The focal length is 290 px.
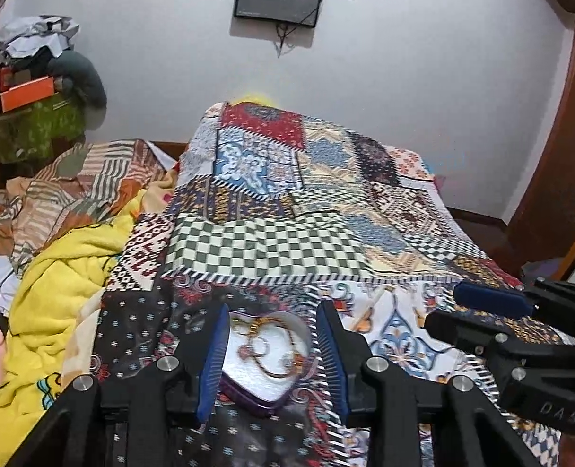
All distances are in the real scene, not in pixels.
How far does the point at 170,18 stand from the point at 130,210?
119.6 cm

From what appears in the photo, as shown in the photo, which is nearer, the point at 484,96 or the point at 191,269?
the point at 191,269

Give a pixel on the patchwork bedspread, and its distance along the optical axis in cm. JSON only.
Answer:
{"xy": [273, 244], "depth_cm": 38.5}

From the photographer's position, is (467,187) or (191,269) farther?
(467,187)

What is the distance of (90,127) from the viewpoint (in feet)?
4.51

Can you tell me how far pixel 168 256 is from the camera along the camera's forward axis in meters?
0.34

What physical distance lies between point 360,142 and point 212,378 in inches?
34.20

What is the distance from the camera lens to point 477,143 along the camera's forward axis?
1.61m

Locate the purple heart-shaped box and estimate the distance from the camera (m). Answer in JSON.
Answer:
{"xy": [267, 361], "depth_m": 0.240}

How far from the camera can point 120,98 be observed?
130.7cm

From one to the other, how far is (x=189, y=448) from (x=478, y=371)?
1.071ft

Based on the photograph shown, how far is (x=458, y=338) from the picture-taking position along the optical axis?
0.433 ft

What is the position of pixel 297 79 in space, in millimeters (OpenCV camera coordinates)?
(60, -806, 1369)

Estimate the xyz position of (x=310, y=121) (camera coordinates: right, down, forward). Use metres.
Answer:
(0.075, -0.348, 0.859)

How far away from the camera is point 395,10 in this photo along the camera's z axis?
1120 mm

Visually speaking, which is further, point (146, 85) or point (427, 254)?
point (146, 85)

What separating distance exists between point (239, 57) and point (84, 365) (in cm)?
147.4

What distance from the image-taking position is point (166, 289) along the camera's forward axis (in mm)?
298

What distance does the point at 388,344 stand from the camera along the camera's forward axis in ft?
1.00
